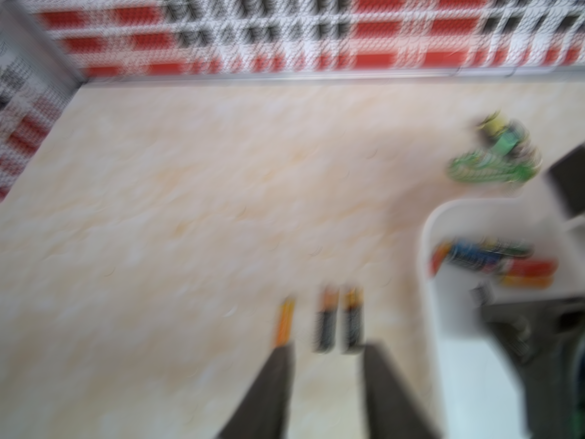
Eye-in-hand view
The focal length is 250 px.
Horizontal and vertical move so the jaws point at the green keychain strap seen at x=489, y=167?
0.204 metres right; 0.002 metres up
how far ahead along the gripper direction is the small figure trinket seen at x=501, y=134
0.245 metres
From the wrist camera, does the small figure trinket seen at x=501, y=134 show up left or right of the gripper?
Right
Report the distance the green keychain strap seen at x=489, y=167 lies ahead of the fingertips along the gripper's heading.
0.233 metres
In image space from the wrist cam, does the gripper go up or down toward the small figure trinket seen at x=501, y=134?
Up
